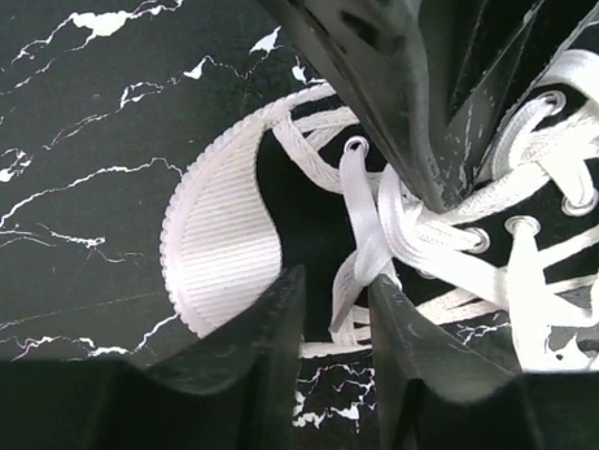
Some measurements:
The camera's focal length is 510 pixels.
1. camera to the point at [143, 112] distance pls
23.3cm
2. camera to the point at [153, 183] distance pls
23.0cm
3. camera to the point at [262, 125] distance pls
18.1cm
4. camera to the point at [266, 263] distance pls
17.7cm
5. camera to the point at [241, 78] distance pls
22.2cm
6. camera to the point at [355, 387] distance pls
20.7cm
